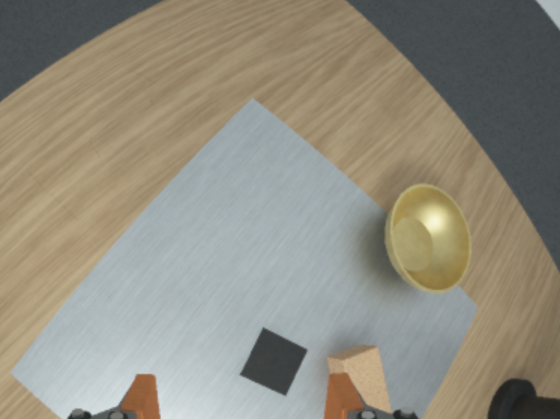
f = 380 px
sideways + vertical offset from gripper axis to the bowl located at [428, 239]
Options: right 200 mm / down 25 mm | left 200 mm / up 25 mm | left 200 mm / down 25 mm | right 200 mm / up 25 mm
right 200 mm / up 25 mm
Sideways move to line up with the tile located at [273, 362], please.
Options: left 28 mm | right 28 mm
right 28 mm
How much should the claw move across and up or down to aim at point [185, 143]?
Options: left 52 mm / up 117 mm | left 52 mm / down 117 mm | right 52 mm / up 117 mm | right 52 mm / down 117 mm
left 52 mm / up 117 mm
